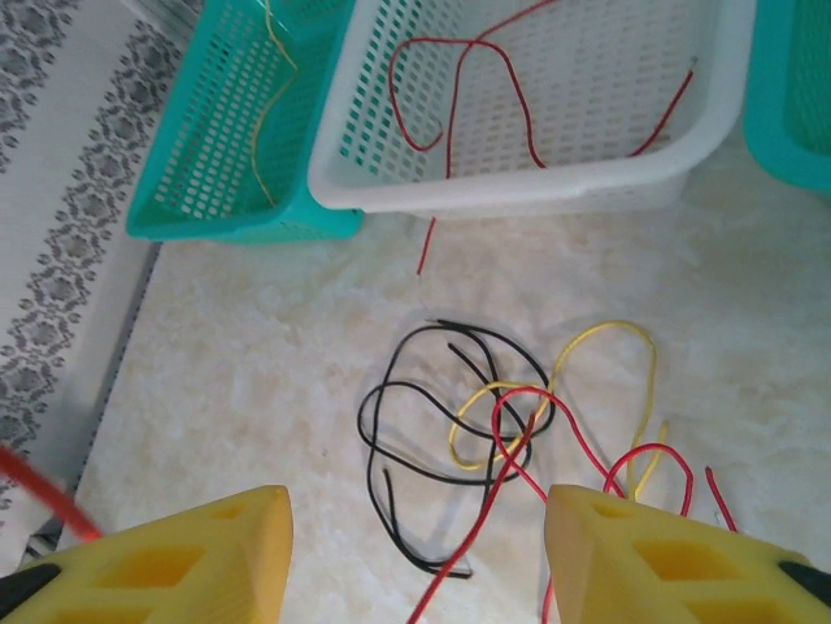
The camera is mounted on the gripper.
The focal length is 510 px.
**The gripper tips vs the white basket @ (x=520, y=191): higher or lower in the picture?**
lower

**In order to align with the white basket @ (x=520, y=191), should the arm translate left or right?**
right

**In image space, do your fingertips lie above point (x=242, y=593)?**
yes

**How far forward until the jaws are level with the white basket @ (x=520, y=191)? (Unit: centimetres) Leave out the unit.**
19.1

